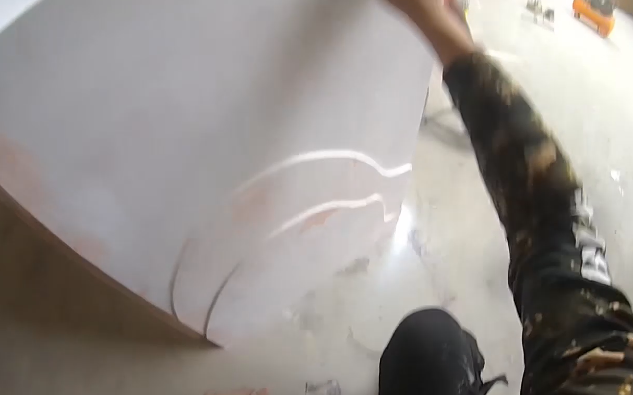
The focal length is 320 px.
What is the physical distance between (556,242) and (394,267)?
0.75 meters

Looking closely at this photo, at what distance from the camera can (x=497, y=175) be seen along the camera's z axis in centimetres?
28.5

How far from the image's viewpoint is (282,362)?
0.80 metres

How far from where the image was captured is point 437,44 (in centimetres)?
29.9

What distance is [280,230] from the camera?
602 mm

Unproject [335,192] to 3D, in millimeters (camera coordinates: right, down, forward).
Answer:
(38, -10, 632)

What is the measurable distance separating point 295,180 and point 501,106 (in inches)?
13.35

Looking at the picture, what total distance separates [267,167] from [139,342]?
0.79 m

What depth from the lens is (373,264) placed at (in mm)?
951

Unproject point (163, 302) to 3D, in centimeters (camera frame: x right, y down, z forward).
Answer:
(-28.1, 18.5, 51.8)

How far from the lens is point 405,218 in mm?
1041

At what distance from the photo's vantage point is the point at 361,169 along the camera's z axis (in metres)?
0.63

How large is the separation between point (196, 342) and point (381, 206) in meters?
0.66

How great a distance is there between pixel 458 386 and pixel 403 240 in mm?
654

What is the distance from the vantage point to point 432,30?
0.965 feet

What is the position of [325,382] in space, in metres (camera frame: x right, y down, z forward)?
(0.026, 0.488, 0.756)

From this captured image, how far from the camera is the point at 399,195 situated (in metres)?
0.87
